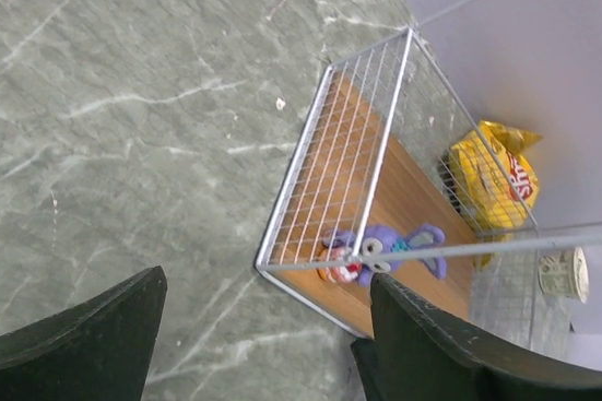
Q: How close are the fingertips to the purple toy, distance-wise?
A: About 16.3 cm.
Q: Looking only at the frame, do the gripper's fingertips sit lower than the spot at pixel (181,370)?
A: No.
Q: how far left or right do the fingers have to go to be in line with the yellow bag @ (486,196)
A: Right by 24.1 cm.
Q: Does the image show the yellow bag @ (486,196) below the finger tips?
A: No.
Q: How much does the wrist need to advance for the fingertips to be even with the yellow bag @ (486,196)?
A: About 26.8 cm.
